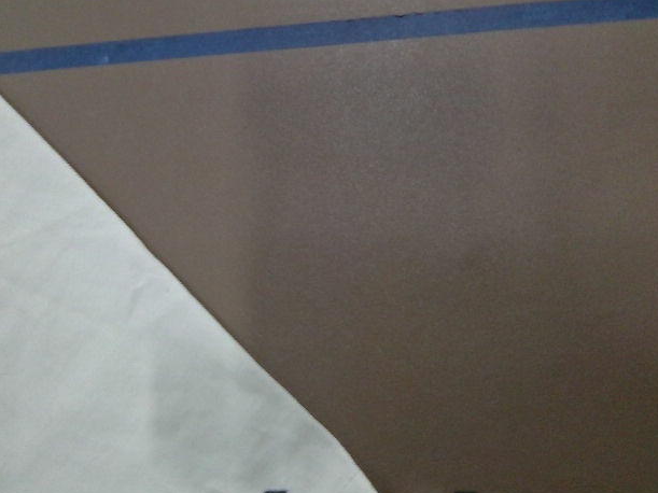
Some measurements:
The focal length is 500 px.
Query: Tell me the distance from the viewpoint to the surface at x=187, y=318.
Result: 7.0 inches.
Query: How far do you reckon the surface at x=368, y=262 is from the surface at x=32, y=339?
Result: 5.0 inches.
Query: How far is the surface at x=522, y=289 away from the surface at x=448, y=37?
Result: 3.8 inches.
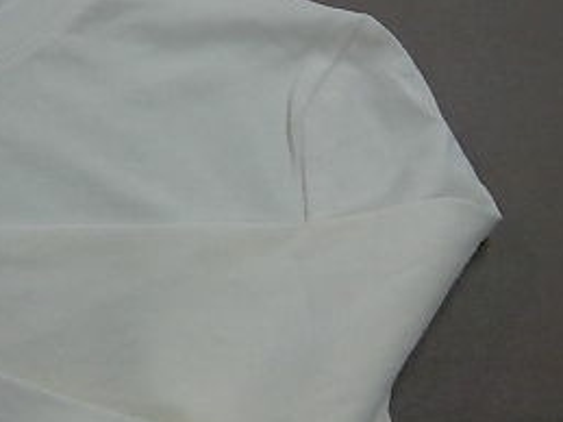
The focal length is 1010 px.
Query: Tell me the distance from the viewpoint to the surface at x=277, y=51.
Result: 16.2 inches.
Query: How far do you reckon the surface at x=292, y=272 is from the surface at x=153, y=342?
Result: 2.2 inches.
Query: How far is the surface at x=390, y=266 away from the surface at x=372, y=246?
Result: 0.5 inches.
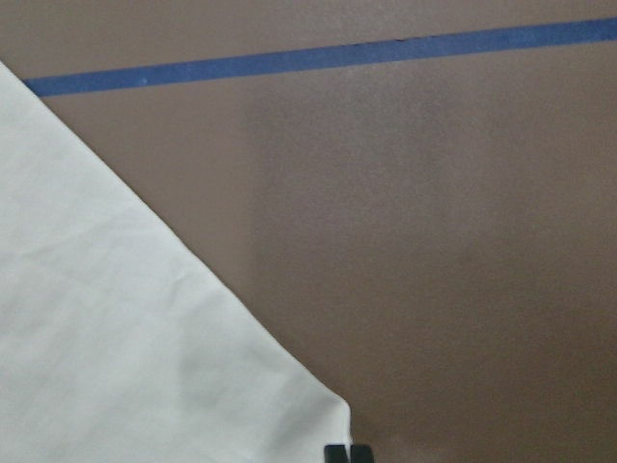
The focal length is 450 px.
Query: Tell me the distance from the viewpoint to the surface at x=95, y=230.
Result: 7.8 inches.
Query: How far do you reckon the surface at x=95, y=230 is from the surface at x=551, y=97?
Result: 7.9 inches.
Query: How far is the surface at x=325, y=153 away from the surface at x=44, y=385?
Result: 6.1 inches.
